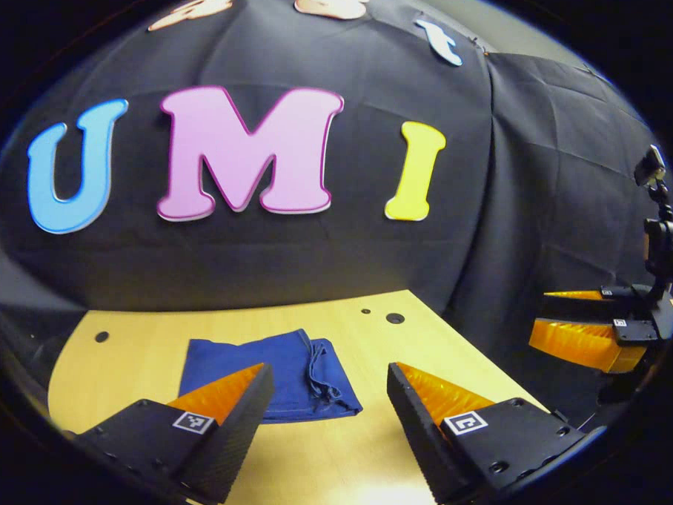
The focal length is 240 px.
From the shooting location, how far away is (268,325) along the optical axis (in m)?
0.50

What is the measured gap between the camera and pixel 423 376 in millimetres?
99

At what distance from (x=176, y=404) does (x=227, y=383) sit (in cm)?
3.2

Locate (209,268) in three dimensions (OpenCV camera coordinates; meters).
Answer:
(-0.269, 0.037, 0.450)

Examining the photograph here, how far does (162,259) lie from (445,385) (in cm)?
53.1

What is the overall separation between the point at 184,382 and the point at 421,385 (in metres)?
0.42

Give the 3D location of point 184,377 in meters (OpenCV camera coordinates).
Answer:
(-0.277, 0.256, 0.307)

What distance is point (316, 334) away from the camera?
0.49 metres

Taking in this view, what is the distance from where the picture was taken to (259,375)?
0.333ft

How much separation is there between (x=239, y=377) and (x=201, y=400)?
2.8 cm

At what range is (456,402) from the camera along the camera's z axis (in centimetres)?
7.0

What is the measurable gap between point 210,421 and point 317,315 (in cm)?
51.4

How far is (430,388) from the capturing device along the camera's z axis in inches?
3.40

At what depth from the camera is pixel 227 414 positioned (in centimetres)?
6.4

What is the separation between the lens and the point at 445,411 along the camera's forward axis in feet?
0.21

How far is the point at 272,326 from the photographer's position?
0.50 metres

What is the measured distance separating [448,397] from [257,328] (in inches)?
18.95

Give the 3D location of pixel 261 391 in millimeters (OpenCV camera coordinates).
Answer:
(-37, 77, 94)
